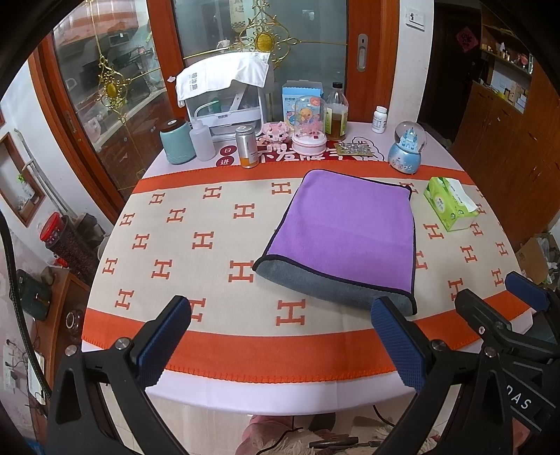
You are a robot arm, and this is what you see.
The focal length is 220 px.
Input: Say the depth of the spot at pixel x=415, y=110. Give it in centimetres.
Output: 72.0 cm
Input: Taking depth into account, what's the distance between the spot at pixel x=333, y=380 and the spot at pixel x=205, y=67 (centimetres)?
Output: 85.2 cm
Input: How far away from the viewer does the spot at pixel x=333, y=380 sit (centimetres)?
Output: 27.4 cm
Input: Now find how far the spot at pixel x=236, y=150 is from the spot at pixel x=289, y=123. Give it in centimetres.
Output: 20.8 cm
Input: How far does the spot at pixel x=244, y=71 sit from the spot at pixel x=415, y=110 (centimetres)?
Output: 76.4 cm
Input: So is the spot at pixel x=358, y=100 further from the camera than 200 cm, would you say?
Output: No
